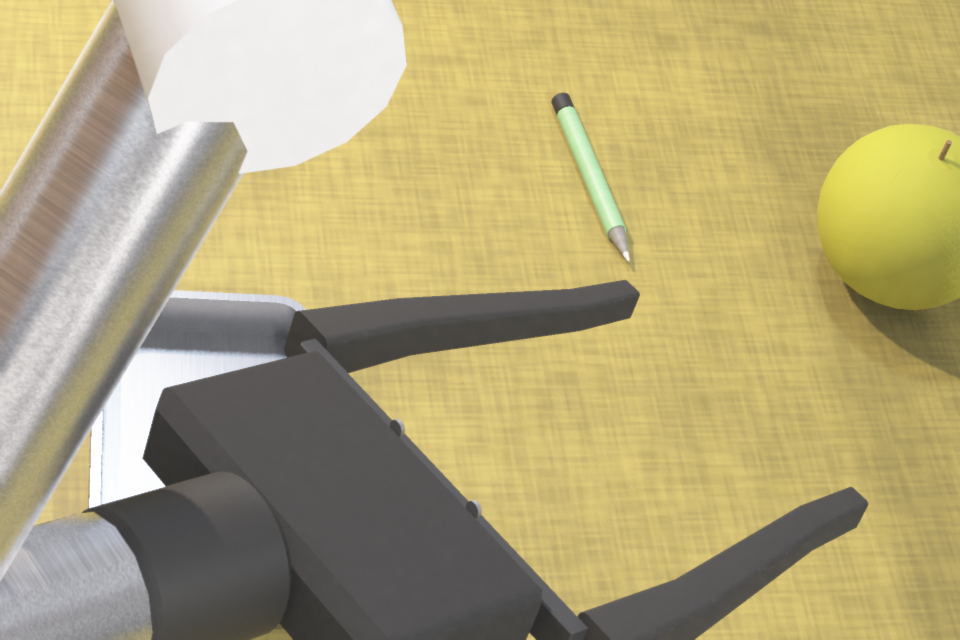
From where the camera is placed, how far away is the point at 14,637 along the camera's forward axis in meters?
0.485

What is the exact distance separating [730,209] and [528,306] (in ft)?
1.159

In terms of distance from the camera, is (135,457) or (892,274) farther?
(892,274)

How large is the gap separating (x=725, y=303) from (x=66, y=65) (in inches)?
12.24

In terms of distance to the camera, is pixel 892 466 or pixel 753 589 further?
pixel 892 466

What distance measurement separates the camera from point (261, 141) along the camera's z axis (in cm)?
45.5

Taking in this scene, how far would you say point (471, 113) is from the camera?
3.309ft

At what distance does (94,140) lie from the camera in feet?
1.457

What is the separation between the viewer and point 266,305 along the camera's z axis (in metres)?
0.887

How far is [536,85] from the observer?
1.028 metres

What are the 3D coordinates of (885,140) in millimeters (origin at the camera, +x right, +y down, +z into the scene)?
(174, -77, 945)

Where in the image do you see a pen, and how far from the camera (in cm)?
(591, 171), 98.7 cm

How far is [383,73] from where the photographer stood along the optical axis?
1.481 feet

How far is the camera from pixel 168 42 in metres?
0.426

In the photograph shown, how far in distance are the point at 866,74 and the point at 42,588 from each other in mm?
673

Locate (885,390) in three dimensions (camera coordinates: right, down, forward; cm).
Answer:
(17.5, 3.0, 94.9)

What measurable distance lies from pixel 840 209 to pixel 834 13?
0.189 meters

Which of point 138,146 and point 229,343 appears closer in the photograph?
point 138,146
